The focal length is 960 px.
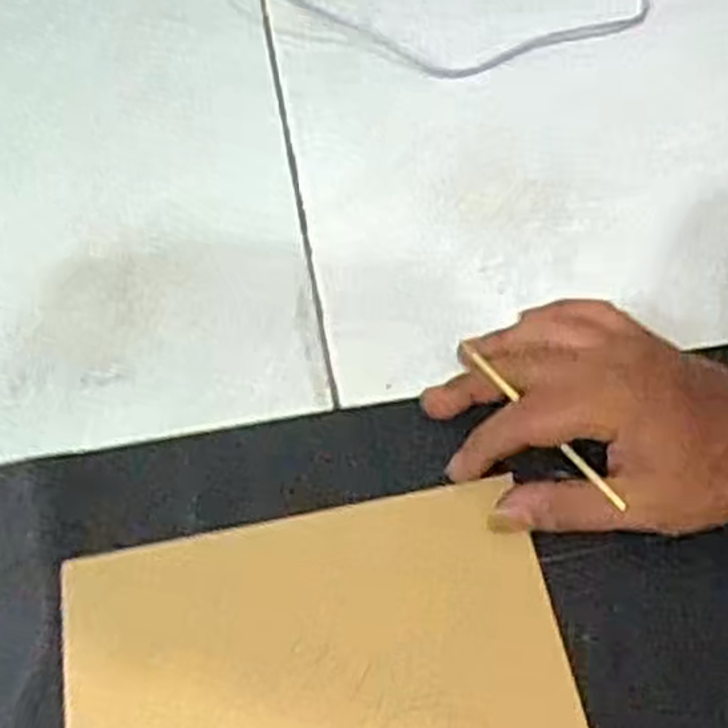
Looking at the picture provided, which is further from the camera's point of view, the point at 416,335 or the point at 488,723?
the point at 416,335

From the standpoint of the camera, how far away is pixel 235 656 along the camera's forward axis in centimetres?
39.8

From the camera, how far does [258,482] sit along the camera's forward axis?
0.451 m

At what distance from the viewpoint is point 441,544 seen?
0.417m

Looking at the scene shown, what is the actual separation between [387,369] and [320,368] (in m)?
0.032

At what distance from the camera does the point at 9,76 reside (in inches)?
21.94

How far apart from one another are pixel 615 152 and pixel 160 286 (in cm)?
26.1

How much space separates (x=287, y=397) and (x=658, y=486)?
6.85 inches

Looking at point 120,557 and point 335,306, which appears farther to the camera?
point 335,306

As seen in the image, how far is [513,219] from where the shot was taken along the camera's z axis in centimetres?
50.5

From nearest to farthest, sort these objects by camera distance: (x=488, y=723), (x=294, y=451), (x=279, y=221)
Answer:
(x=488, y=723), (x=294, y=451), (x=279, y=221)

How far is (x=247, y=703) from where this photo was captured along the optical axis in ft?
1.280

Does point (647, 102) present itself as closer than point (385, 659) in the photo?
No

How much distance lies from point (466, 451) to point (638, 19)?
1.060ft

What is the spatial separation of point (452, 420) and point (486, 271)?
8.9cm

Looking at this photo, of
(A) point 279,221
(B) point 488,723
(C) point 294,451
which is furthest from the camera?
(A) point 279,221

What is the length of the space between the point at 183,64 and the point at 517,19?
0.660ft

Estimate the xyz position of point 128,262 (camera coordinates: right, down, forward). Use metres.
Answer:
(-0.118, -0.051, 0.487)

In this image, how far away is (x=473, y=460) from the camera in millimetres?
417

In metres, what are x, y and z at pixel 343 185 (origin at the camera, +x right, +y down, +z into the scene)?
(-0.011, -0.097, 0.521)

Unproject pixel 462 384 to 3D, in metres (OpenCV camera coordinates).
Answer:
(0.045, 0.009, 0.434)

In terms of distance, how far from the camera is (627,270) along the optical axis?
1.596 ft

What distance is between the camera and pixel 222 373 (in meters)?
0.459
